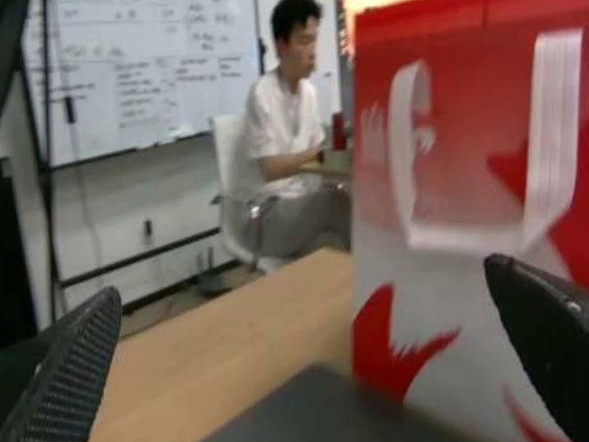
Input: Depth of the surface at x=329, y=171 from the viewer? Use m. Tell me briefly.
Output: That's 1.558 meters.
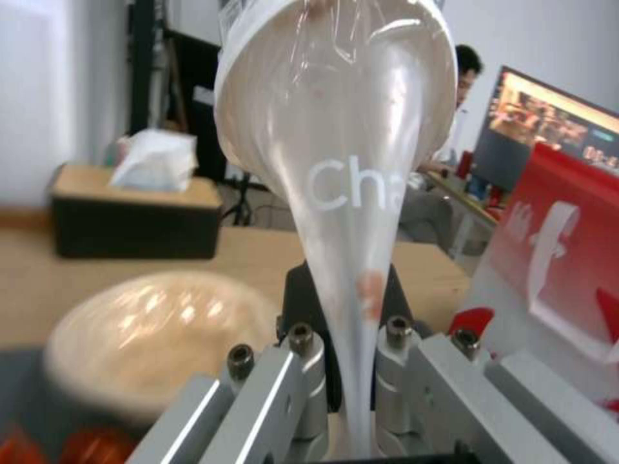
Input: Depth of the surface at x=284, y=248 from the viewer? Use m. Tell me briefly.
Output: That's 0.685 meters.
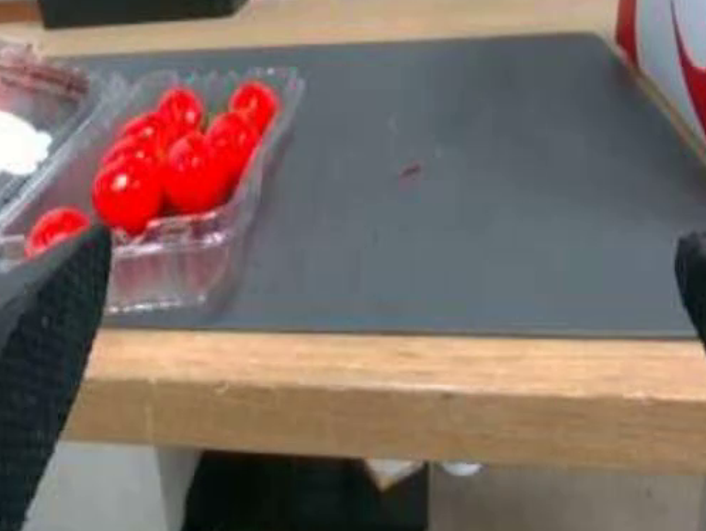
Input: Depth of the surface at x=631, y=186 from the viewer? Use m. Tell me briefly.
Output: That's 0.327 meters.
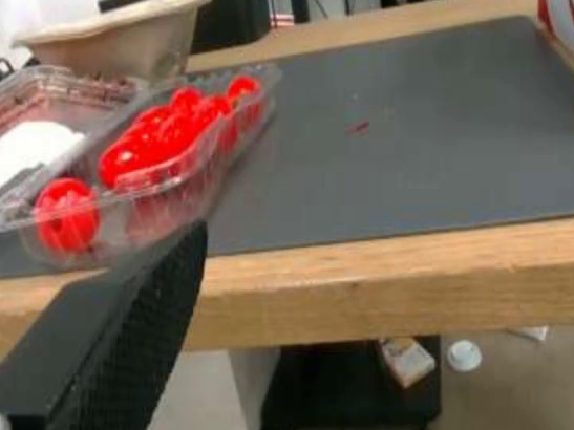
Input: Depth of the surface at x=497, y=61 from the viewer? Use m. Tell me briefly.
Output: That's 0.390 meters.
